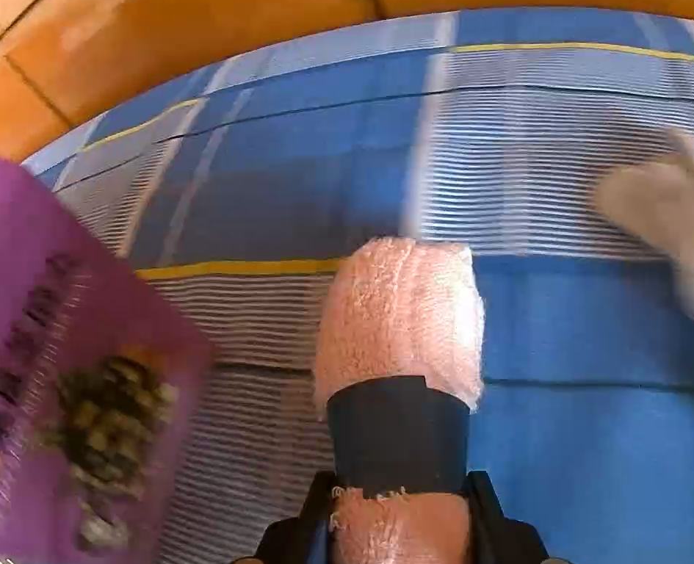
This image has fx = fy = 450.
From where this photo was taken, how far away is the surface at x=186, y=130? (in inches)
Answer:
11.4
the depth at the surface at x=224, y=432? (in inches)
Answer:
6.2
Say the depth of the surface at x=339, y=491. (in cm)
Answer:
9.8
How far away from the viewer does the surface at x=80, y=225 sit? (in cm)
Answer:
11.3
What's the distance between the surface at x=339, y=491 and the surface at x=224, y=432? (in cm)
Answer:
7.3
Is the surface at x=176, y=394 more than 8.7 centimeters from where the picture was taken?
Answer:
yes
